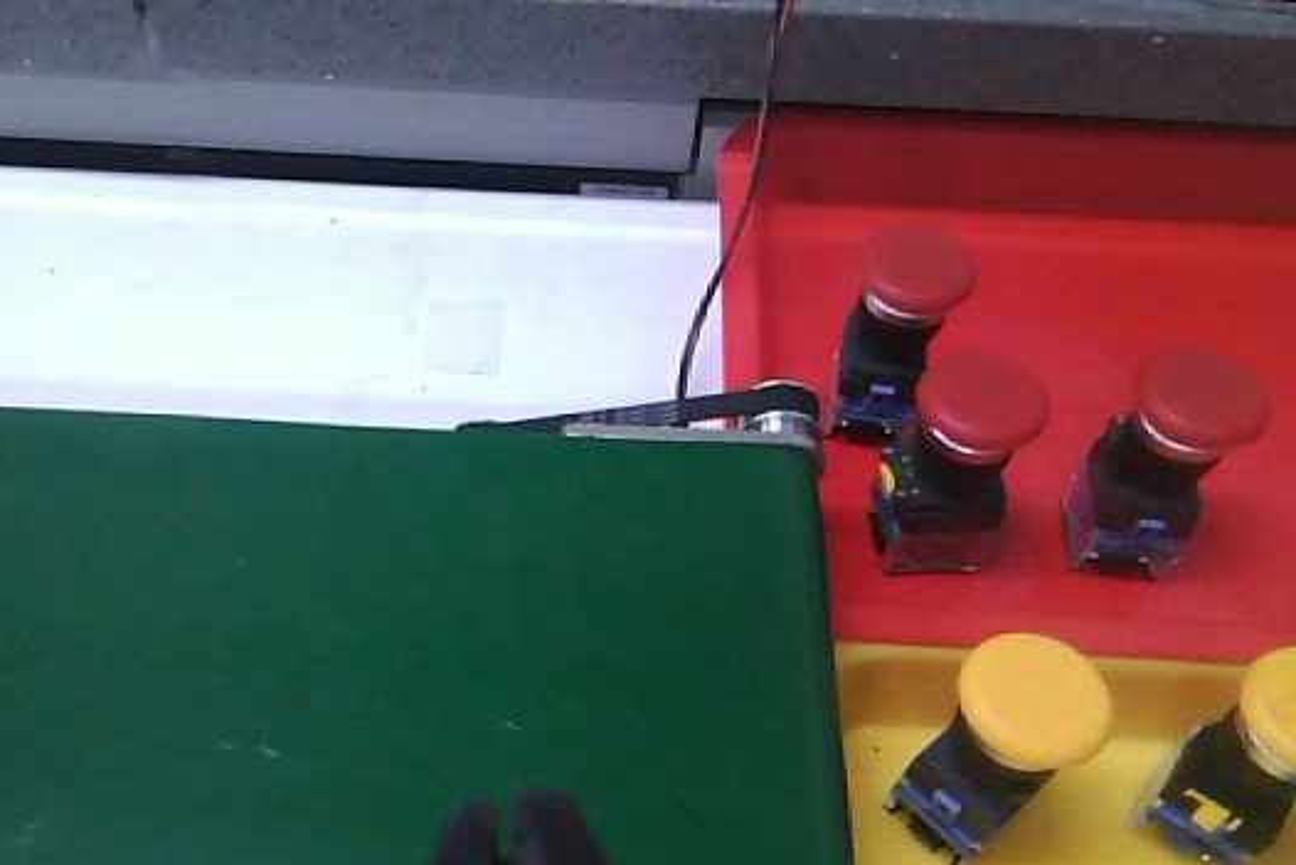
<question>To get to the red button at column 920, row 272 in this view, which way must the red tray at column 1129, row 240 slide, left or right?</question>
<answer>left</answer>
<question>Fingers open to 0.02 metres. Is the yellow button at column 1036, row 701 too wide for them?</question>
<answer>yes</answer>
<question>In the camera image, is the yellow button at column 1036, row 701 up or down from the red button at column 920, row 272?</question>
<answer>down</answer>
<question>To be at the yellow button at column 1036, row 701, must the red tray at column 1129, row 240 go farther from the camera or closer to it?</question>
<answer>closer</answer>
